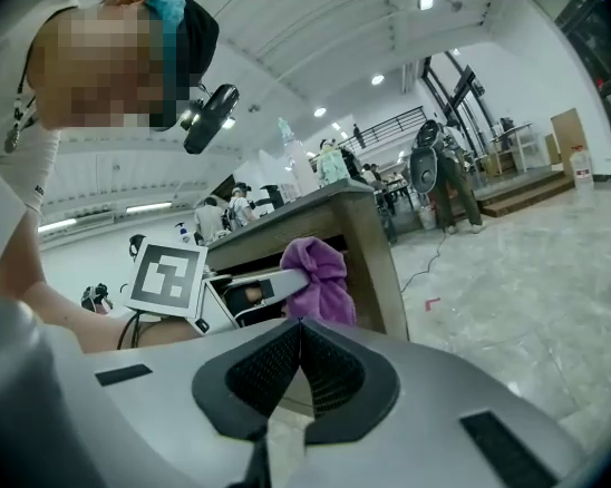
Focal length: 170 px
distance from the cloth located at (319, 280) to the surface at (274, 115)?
About 3.51 m
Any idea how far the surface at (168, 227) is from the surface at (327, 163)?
About 5.41 m
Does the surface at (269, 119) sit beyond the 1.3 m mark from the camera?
Yes
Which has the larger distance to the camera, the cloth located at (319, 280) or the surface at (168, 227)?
The surface at (168, 227)
